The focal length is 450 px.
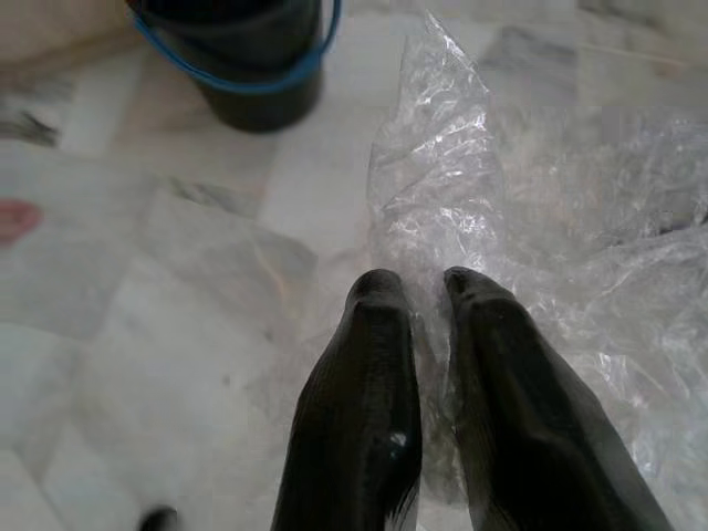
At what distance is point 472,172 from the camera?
12.5cm

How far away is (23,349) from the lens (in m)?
0.774

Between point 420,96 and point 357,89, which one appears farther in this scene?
point 357,89

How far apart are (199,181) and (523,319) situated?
842 millimetres

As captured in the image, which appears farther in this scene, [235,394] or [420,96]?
[235,394]

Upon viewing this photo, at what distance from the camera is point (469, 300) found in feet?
0.246

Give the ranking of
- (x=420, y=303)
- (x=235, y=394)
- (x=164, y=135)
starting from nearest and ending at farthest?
(x=420, y=303), (x=235, y=394), (x=164, y=135)

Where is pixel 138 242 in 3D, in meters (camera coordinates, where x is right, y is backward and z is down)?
(-0.386, -0.813, -0.029)

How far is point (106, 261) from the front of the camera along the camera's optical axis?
31.86 inches

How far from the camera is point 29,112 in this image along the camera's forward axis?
0.898 meters

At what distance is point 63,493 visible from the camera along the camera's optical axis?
0.681m

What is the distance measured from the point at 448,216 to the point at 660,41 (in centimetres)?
104.2

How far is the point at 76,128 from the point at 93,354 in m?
0.452

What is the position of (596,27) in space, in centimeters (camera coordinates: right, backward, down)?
(49.4, -88.5, -46.4)

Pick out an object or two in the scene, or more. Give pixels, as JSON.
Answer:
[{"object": "black bin", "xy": [246, 62]}]

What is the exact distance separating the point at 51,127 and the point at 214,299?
50.5cm

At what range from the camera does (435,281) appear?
93 millimetres

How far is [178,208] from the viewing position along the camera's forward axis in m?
0.826
